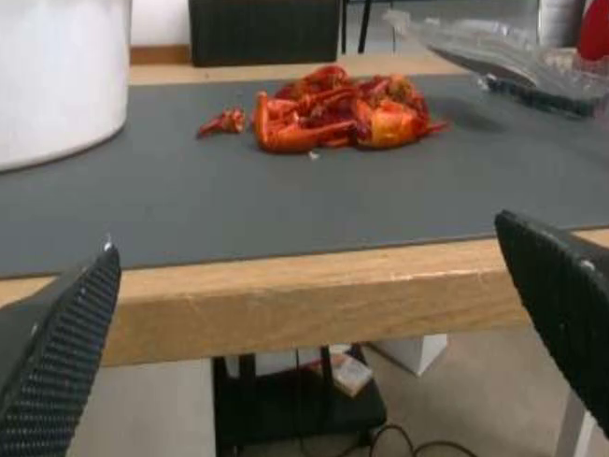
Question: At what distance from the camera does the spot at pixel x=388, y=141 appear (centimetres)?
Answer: 30.7 cm

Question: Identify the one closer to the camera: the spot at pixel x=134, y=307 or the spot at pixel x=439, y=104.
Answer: the spot at pixel x=134, y=307

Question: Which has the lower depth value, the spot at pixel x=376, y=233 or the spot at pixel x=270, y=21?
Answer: the spot at pixel x=376, y=233

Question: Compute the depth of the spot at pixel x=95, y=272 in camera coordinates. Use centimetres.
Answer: 10.2 cm

